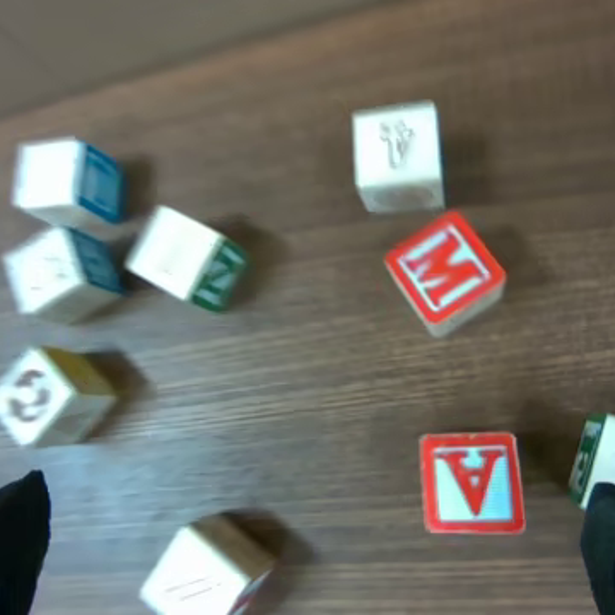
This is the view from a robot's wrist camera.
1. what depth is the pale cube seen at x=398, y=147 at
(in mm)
204 millimeters.
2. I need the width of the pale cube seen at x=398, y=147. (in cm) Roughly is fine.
3 centimeters.
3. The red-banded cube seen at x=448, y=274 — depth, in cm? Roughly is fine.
19 centimeters.
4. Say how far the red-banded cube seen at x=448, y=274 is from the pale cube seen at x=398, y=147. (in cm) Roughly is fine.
5 centimeters.
